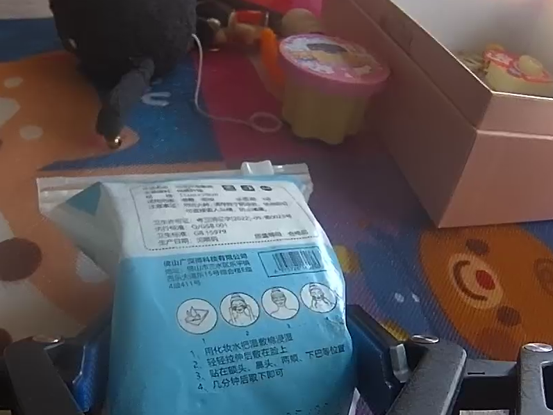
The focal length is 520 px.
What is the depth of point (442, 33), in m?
0.369
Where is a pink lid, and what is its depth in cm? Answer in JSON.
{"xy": [333, 58], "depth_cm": 24.5}
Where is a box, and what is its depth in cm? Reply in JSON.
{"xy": [545, 141], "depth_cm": 19.5}
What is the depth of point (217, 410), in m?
0.105
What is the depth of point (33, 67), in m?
0.302
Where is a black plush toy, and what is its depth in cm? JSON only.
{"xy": [128, 23], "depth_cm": 25.3}
